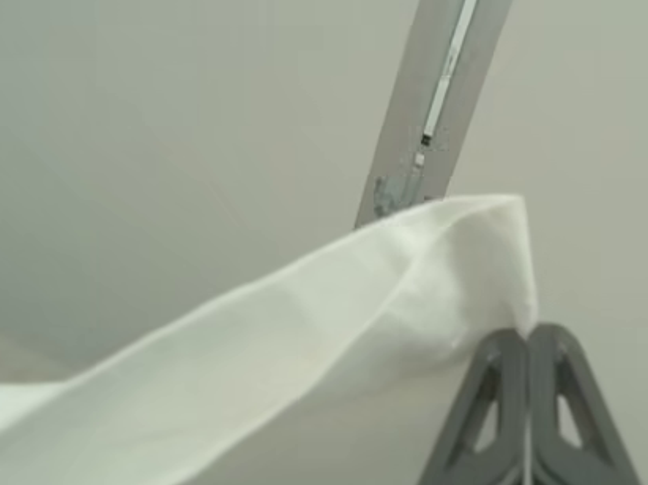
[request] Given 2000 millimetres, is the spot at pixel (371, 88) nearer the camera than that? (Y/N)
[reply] Y
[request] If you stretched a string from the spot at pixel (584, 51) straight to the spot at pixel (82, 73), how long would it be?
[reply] roughly 510 millimetres
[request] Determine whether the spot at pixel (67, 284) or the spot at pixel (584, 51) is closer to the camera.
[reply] the spot at pixel (584, 51)
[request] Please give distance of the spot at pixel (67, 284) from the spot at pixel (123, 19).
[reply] roughly 307 millimetres
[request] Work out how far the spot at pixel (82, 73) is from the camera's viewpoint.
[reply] roughly 871 millimetres
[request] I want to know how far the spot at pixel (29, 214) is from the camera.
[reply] roughly 948 millimetres
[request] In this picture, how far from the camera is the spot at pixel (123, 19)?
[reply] roughly 834 millimetres
